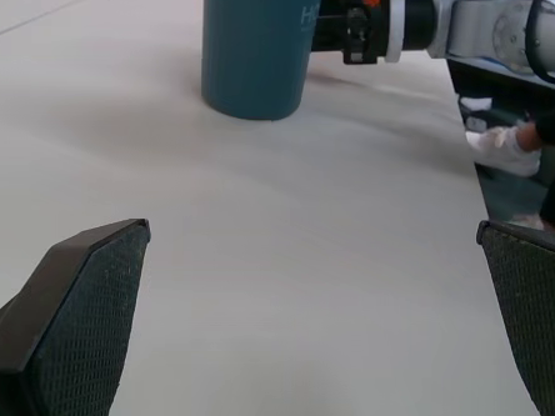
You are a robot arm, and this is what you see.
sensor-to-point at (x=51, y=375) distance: 6.2 centimeters.
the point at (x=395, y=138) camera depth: 36.0 centimeters.
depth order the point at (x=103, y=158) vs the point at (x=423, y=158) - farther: The point at (x=423, y=158).
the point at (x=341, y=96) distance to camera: 40.6 centimeters.
